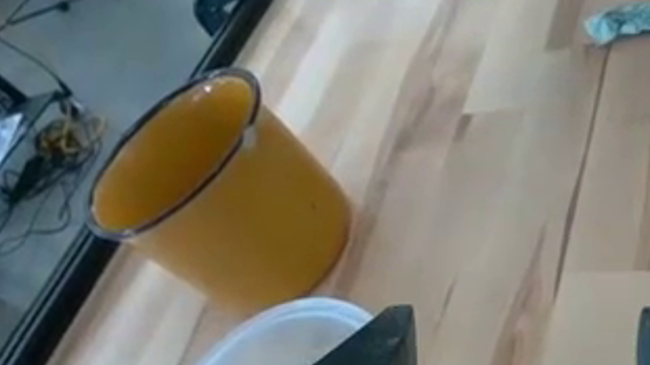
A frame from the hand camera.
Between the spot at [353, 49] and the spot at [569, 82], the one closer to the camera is the spot at [569, 82].
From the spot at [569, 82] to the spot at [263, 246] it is 18.7 cm.
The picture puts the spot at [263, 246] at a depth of 35.7 cm.
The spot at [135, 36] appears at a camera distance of 366.0 cm.
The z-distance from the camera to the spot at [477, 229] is 33.7 cm.
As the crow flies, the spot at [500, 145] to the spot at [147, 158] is 19.6 cm.
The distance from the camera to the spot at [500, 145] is 36.5 cm.
